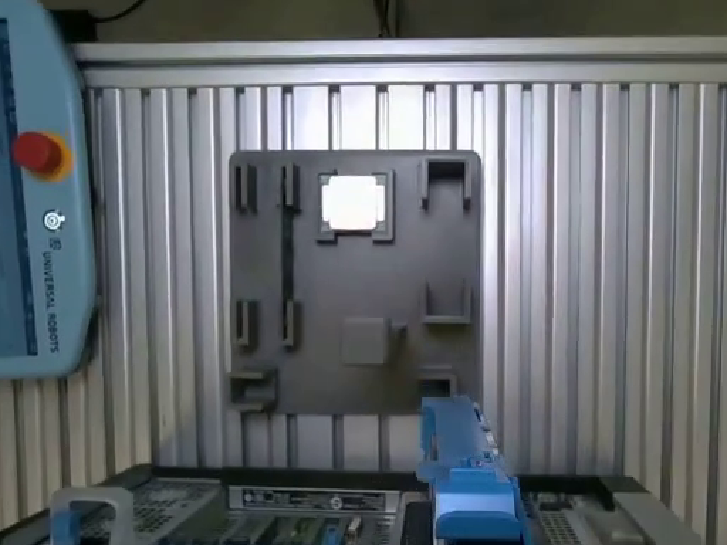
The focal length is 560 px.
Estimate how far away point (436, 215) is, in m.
0.45
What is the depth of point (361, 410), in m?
0.47
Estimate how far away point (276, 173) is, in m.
0.43
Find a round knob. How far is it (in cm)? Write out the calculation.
Pixel: (36, 149)
Opposite edges: (38, 132), (38, 173)
Size in pixels = 173 - 132 = 41 px
Real size: about 3.0 cm
Distance from the camera = focal length * real size / size in pixels = 560 * 3.0 / 41 = 41.0 cm
